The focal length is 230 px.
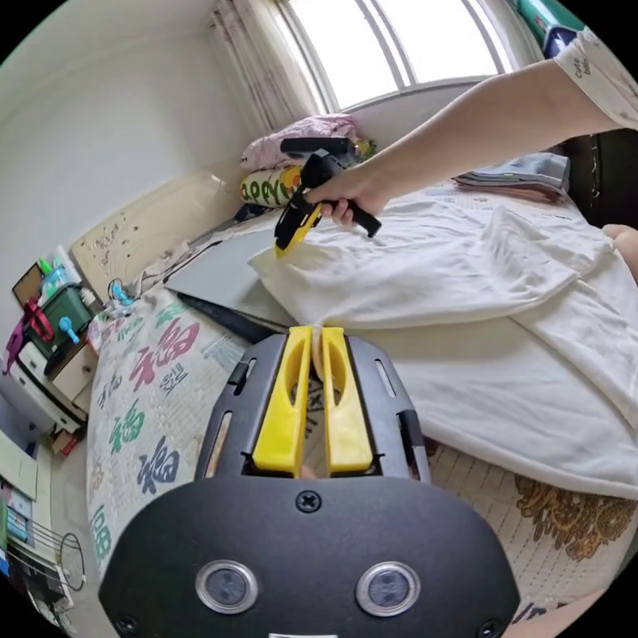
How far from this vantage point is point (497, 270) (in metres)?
0.24

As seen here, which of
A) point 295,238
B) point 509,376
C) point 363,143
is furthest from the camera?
point 363,143

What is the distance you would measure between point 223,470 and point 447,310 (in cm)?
25.0

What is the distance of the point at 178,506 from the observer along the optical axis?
0.126 feet

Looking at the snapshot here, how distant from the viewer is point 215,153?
1704 mm

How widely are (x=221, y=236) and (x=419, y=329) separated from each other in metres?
1.56

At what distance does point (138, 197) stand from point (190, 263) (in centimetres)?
104.1

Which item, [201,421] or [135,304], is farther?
[135,304]

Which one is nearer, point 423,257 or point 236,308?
point 423,257

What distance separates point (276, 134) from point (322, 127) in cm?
34.9

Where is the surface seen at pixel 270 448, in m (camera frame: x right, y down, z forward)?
(-0.015, 0.040, 0.063)

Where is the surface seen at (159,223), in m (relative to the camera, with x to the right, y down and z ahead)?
(-1.303, -0.787, 1.492)

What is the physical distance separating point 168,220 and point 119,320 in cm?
106.0

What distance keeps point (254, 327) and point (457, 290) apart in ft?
1.01

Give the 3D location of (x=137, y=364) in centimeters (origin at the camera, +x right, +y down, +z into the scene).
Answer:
(-47.4, 11.7, 47.1)

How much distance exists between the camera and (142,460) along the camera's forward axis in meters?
0.23

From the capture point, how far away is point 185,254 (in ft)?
4.57

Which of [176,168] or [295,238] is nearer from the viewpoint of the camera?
[295,238]

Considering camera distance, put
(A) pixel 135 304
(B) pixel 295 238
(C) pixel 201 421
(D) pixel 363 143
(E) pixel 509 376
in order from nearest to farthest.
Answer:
(E) pixel 509 376
(C) pixel 201 421
(B) pixel 295 238
(A) pixel 135 304
(D) pixel 363 143

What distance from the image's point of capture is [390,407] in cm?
7.5

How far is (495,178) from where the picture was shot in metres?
0.54

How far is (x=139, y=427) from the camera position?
0.941ft

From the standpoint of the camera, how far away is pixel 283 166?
1384mm
